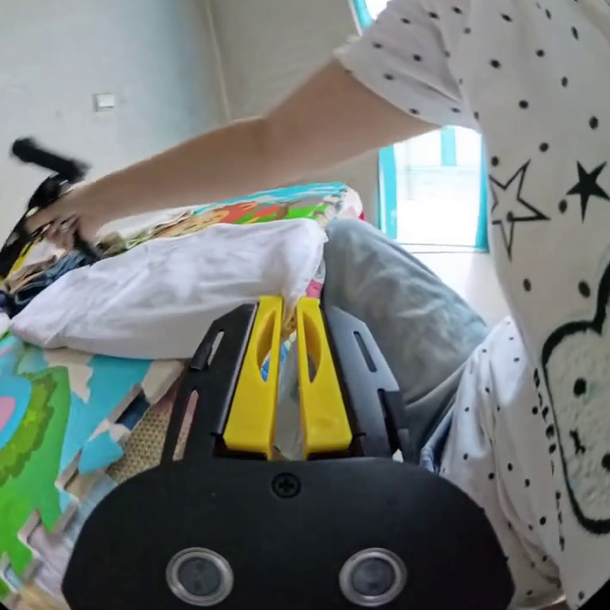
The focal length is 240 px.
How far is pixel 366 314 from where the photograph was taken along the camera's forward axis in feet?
1.26

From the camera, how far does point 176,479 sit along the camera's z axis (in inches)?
1.75

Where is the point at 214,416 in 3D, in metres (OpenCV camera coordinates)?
(-0.027, 0.034, 0.066)

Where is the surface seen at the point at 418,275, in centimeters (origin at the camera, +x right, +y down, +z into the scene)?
(20.0, -5.1, 40.1)

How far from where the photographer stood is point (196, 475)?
4.6 centimetres

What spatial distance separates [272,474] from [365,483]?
2.2 centimetres

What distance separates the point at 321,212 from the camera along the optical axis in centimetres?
57.6

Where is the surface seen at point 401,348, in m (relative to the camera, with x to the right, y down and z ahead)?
(0.144, 0.066, 0.347)

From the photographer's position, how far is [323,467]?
0.05 metres

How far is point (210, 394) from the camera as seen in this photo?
7.2cm

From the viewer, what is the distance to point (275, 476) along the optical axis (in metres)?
0.05

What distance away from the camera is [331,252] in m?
0.45

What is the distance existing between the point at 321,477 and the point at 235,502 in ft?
0.07

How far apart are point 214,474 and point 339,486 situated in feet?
0.10

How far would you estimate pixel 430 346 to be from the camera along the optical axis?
1.068ft
